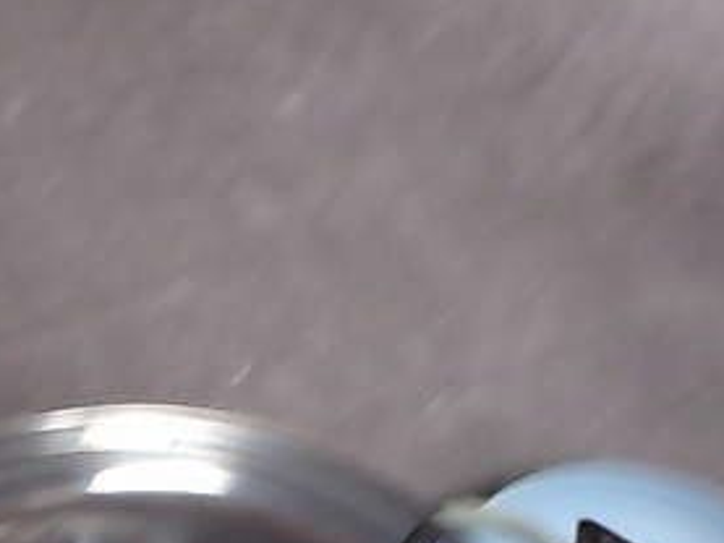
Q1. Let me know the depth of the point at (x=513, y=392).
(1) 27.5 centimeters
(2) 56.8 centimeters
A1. (2)

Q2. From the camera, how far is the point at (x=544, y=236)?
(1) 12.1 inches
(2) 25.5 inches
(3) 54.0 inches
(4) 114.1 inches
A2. (2)

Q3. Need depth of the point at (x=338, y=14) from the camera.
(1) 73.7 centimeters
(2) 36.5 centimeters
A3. (1)

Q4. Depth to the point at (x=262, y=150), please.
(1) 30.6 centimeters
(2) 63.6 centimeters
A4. (2)

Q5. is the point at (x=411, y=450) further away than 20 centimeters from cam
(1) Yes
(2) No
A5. (1)

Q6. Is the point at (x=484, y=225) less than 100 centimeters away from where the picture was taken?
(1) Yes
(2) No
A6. (1)

